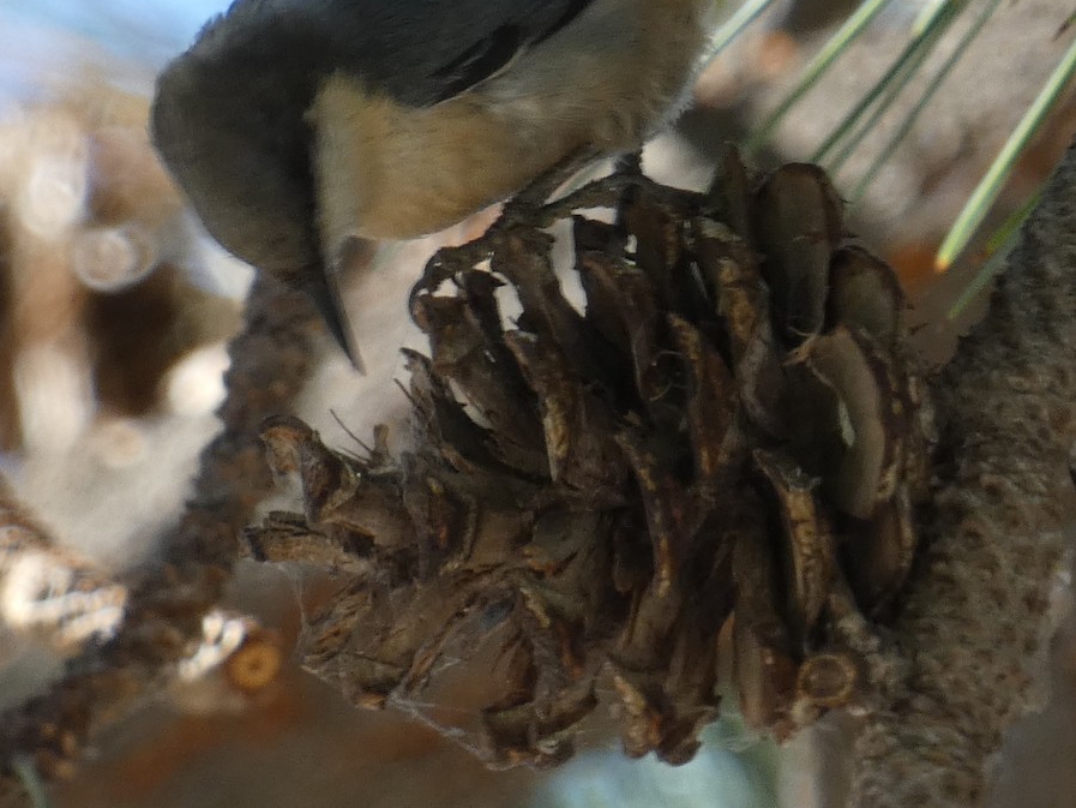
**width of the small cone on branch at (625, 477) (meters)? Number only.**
0.065

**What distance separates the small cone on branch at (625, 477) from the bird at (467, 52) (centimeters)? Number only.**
9.8

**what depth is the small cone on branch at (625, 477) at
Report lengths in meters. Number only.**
0.222

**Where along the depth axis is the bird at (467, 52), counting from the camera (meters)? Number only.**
0.309

